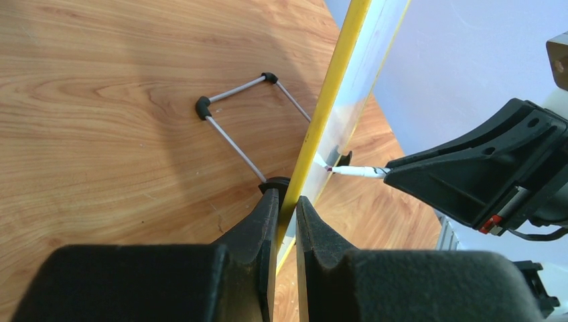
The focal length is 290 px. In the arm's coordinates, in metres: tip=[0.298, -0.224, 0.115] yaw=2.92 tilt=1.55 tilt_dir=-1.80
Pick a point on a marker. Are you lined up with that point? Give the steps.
Marker: pixel (375, 172)
Going straight down, the gripper lands at: (187, 253)
Offset right in the image ~ 0.109 m
Offset up in the image ~ 0.078 m
Image right, in the arm's axes = (cos(yaw), sin(yaw)) = (cos(2.92), sin(2.92)) = (-0.976, 0.220)
Image up, in the arm's axes = (-sin(yaw), cos(yaw)) = (-0.220, -0.976)
Move = offset right * image right + offset up * image up = 0.109 * (-0.976, 0.220) + 0.078 * (-0.220, -0.976) = (-0.124, -0.052) m
Goal = tip + move = (0.298, -0.224) + (-0.124, -0.052) = (0.174, -0.276) m
Distance to move = sqrt((-0.124)**2 + (-0.052)**2) = 0.134 m
Lined up (within 0.02 m)? 0.134 >= 0.02, so no
